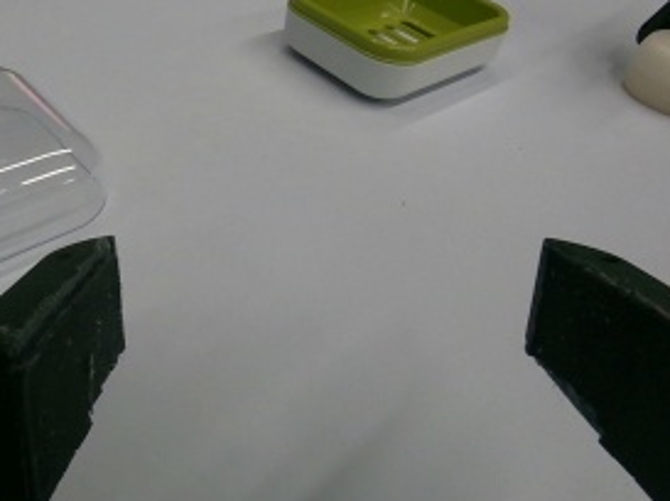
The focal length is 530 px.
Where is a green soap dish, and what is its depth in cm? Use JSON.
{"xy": [386, 15], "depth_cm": 37.5}
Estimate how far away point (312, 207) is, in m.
0.24
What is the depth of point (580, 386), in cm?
8.6
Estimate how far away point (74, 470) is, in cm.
15.0
